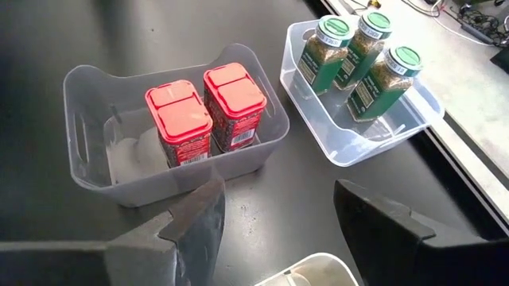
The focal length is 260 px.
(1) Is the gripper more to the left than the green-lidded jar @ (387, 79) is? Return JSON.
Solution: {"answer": true}
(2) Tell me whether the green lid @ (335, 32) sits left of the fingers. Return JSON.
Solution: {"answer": false}
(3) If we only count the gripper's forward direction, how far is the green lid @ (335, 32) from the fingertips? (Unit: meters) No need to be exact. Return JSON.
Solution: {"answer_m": 0.24}
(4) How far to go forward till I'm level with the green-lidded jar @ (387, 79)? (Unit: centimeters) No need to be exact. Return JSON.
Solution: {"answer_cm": 23}
